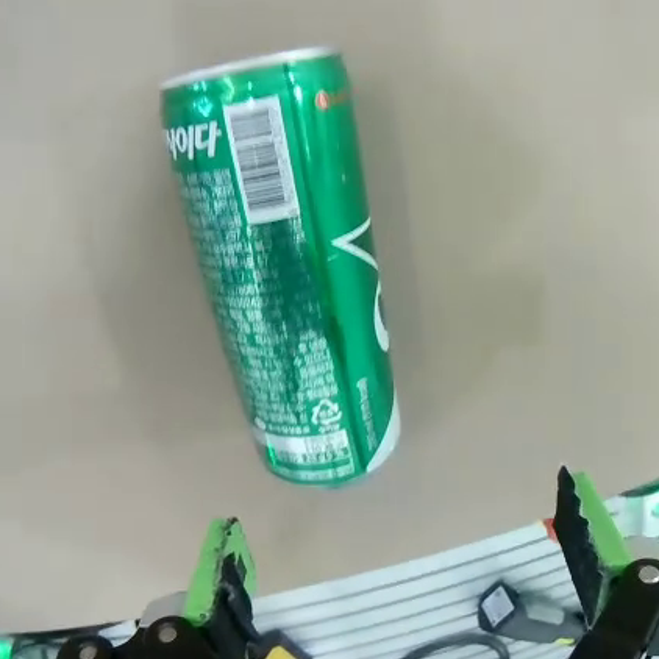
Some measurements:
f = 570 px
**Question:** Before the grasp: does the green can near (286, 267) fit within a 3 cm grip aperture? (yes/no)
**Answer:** no

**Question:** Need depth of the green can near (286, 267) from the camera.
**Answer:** 5.6 in

